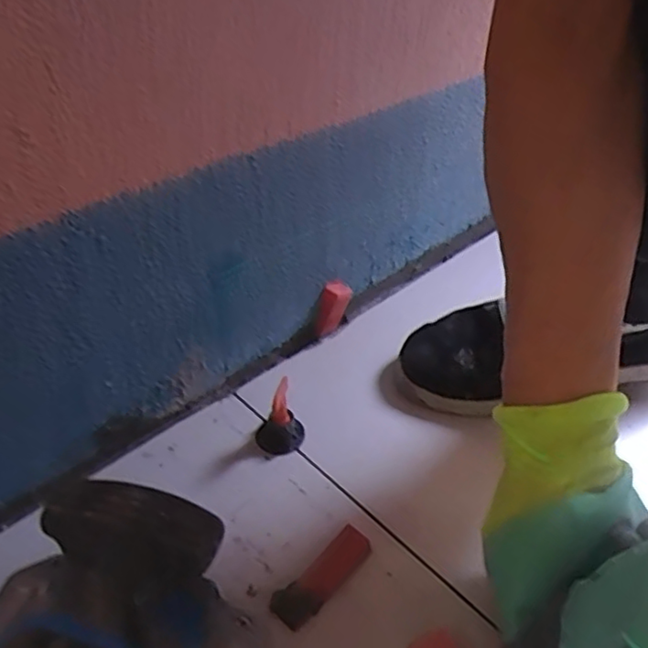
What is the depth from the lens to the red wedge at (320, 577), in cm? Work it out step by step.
Edge pixels: (278, 619), (366, 536)
True size across the line of sight ≈ 7.1 cm
Size in the image = √((366 − 278)² + (619 − 536)²) = 121 px
Focal length ≈ 620 px
Depth = focal length × true size / size in the image = 620 × 7.1 / 121 = 36.4 cm
